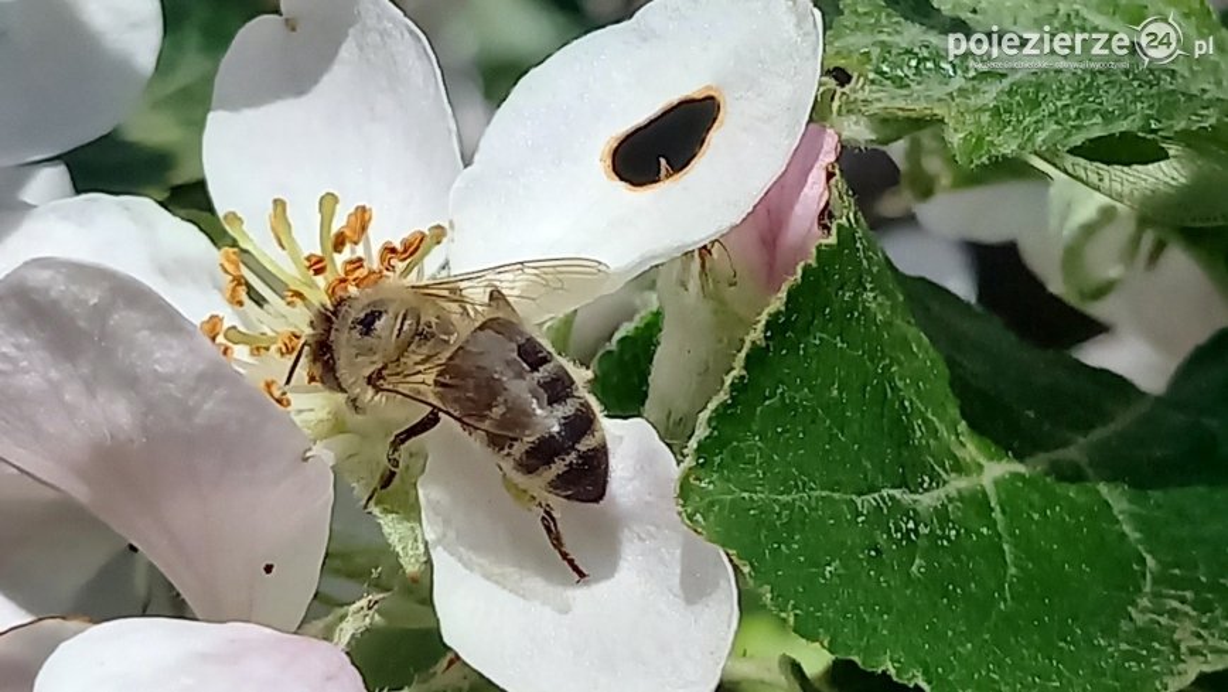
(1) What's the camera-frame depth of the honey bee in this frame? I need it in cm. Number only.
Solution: 11.3
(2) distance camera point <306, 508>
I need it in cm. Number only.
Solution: 10.1
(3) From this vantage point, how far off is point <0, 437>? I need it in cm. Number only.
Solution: 9.9
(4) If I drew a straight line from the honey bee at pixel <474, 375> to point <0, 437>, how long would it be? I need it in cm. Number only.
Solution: 2.1
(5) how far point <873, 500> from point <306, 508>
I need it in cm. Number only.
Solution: 2.0
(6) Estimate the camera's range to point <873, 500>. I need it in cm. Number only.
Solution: 10.3
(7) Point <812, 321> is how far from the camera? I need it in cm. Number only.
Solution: 10.3
